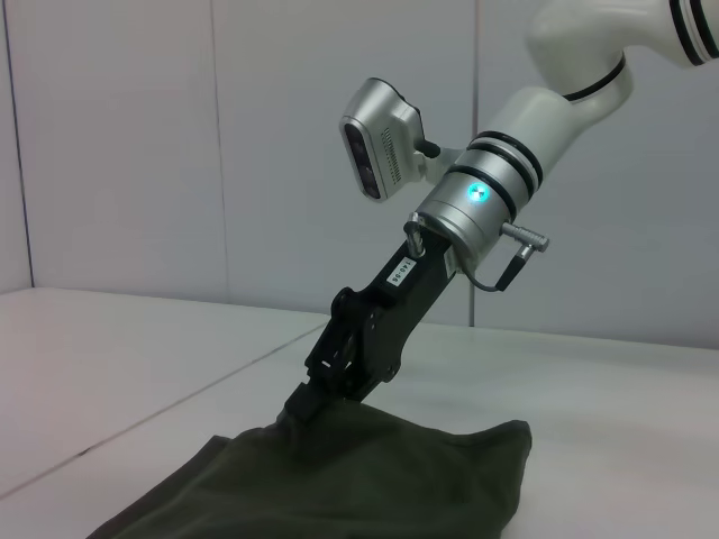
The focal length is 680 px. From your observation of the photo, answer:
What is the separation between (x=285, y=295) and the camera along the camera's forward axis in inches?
38.96

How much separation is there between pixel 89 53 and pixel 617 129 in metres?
0.752

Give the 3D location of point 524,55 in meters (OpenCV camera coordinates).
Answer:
(0.200, -0.254, 0.801)

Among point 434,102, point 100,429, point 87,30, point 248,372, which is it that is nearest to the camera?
point 100,429

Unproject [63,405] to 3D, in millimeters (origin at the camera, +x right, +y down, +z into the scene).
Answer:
(-262, 120, 629)

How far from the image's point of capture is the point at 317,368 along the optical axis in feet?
1.576

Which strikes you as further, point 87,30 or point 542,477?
point 87,30

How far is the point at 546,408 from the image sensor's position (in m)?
0.611

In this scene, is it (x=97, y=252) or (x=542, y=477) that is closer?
(x=542, y=477)

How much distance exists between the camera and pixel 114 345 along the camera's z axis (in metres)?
0.819

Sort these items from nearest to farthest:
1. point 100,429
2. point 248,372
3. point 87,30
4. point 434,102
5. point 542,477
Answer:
point 542,477 < point 100,429 < point 248,372 < point 434,102 < point 87,30

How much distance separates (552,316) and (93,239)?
0.710m

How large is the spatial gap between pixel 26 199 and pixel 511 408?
0.873 m

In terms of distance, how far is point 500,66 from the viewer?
2.670ft

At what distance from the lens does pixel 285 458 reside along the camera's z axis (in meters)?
0.488

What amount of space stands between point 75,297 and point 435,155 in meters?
0.730

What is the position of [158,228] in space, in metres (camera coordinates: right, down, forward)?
(-0.294, -0.070, 1.048)

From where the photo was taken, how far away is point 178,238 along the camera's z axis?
1.039 meters

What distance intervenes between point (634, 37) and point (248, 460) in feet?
1.300

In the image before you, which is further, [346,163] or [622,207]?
[346,163]

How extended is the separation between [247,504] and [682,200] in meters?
0.581

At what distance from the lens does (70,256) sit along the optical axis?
3.663 ft

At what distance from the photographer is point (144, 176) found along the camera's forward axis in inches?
40.90
